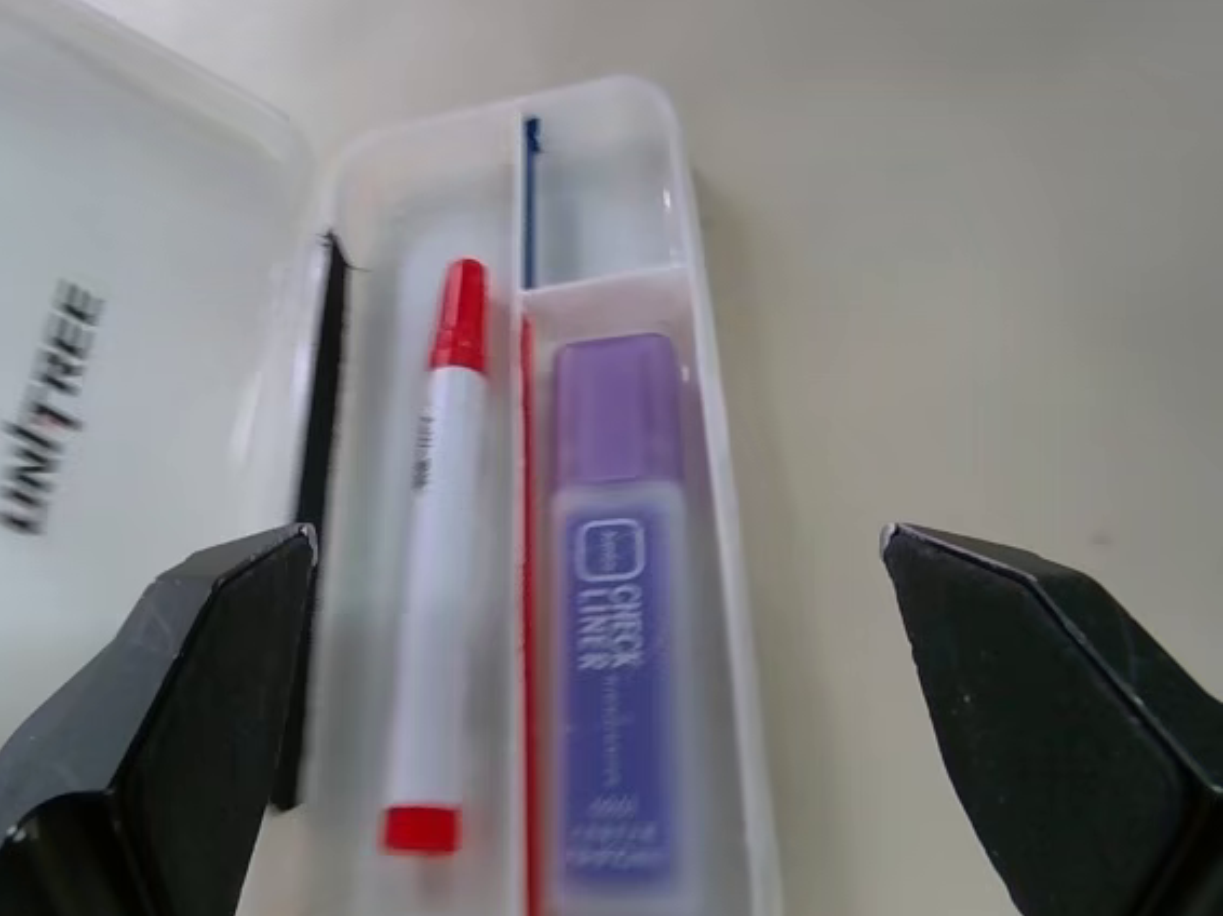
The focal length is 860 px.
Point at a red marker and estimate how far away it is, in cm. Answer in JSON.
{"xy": [424, 752], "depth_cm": 15.0}
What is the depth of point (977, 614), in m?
0.084
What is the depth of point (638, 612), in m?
0.146
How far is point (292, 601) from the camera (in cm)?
9.8
